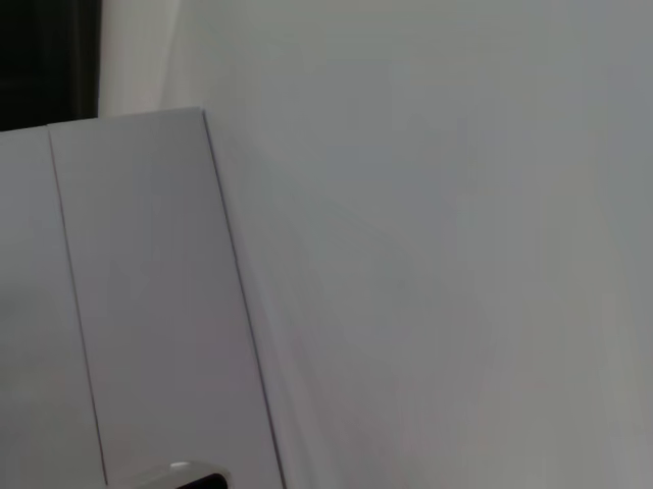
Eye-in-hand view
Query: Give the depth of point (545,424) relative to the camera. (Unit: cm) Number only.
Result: 35.6
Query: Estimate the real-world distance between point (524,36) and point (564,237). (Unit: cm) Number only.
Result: 11.0
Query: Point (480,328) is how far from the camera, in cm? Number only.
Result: 39.3
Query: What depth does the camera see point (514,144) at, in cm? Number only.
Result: 34.9
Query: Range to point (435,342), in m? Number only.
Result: 0.434
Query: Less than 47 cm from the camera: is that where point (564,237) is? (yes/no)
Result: yes
